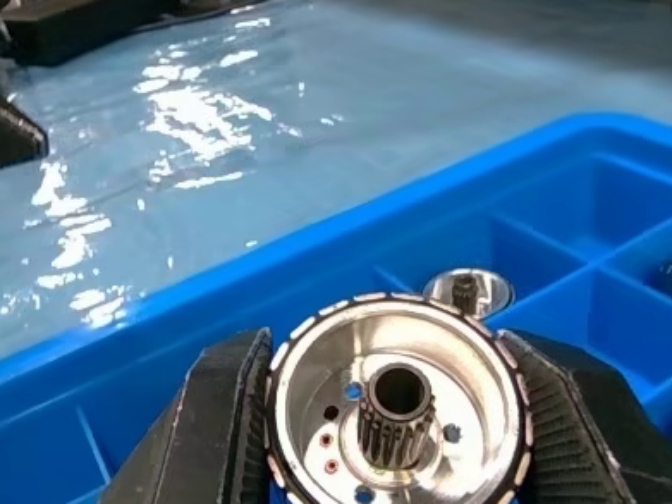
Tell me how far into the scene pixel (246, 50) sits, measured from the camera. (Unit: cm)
65.8 cm

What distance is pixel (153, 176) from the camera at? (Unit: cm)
42.9 cm

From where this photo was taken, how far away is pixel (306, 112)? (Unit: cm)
48.3 cm

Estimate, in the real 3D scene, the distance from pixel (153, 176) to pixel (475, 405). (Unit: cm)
37.5 cm

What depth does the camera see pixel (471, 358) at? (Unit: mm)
87 mm

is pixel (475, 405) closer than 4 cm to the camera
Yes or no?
No

